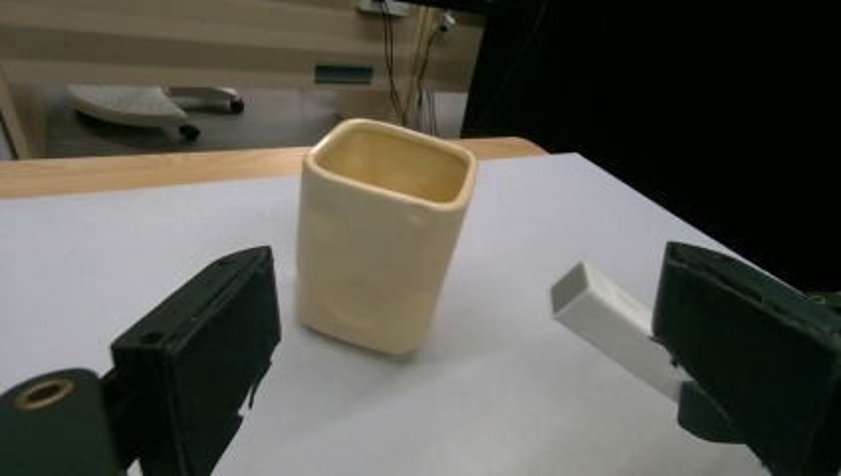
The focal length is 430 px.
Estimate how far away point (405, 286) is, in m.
0.217
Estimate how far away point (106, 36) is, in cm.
110.2
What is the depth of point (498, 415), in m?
0.242
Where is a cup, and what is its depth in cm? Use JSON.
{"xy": [383, 233], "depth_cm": 20.2}
